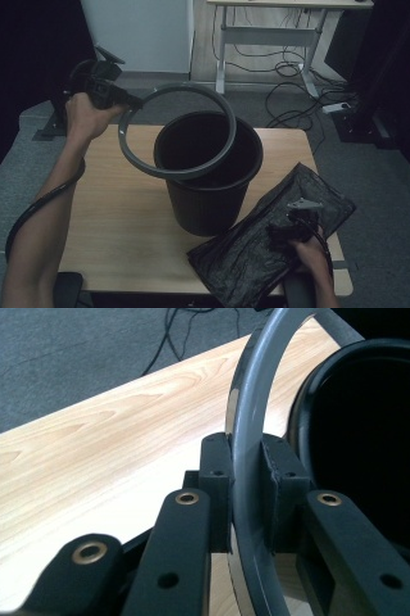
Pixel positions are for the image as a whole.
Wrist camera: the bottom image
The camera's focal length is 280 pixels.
[request] Quick sanity check: the point at (36,348) more than 0.5 m out from the camera?
a. Yes b. No
[reply] a
[request] Is the point at (115,416) located more distant from the camera compared to the point at (164,342)?
a. No b. Yes
[reply] a
[request] How far away from the viewer does the point at (108,506) sit?
a. 0.212 m b. 0.111 m c. 0.405 m
[reply] c
[request] If you stretched a string from the point at (58,481) straight to the point at (164,342), how long would it be?
a. 2.215 m b. 1.106 m c. 0.552 m
[reply] b
[request] Depth-wise, how much farther is the point at (299,375) than the point at (58,481)?
a. 0.150 m b. 0.033 m c. 0.070 m d. 0.321 m
[reply] a
[request] Let me check the distance from the point at (108,506) to the point at (36,348).
a. 2.326 m b. 1.120 m
[reply] b
[request] depth from camera for the point at (283,547)
a. 0.085 m b. 0.052 m c. 0.139 m
[reply] a
